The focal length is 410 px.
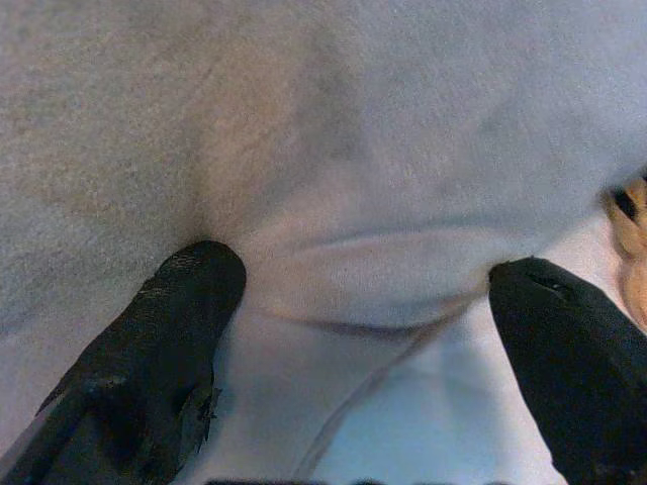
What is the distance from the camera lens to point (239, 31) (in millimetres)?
64

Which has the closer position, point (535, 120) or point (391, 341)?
point (535, 120)

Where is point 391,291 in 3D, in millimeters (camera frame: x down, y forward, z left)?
(12, 107, -17)

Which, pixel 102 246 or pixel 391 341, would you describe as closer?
pixel 102 246

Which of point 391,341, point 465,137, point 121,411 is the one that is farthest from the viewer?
point 391,341

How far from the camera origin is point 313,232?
0.322ft

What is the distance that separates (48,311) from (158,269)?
24 mm

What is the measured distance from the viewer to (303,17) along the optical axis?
63 millimetres

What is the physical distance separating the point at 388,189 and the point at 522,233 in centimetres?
4.1

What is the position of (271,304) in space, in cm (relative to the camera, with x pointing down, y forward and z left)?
(1.4, 9.8, 1.3)

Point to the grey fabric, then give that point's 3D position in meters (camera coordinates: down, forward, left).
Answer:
[354,151], at (-0.019, 0.086, -0.006)

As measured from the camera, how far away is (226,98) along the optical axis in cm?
7.2

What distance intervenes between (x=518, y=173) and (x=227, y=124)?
0.065 meters

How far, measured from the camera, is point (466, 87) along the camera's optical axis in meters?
0.079

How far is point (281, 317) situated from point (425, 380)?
0.054m

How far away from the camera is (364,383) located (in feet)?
0.380

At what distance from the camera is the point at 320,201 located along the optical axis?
0.311ft

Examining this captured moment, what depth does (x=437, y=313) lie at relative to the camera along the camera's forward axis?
11.2 centimetres
